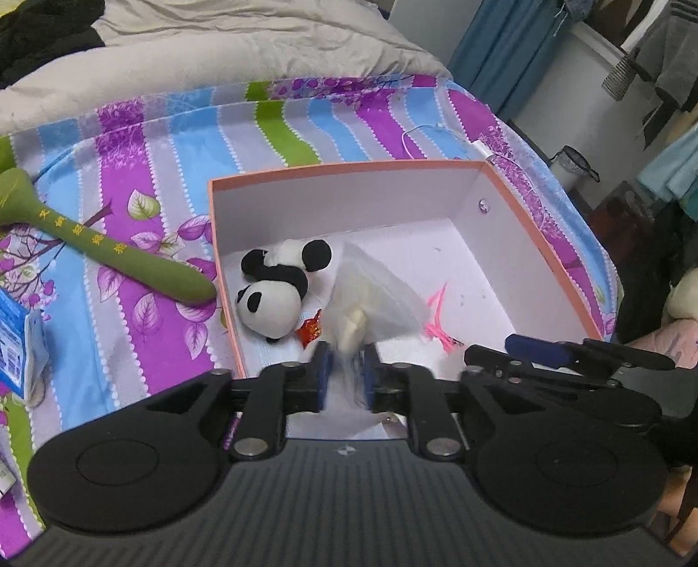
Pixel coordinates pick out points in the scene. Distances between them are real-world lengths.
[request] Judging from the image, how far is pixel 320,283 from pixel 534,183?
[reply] 50.7 centimetres
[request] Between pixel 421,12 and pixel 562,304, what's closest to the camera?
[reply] pixel 562,304
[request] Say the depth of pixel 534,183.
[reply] 57.8 centimetres
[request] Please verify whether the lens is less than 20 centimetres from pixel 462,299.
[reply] no
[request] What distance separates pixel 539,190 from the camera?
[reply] 57.0 centimetres
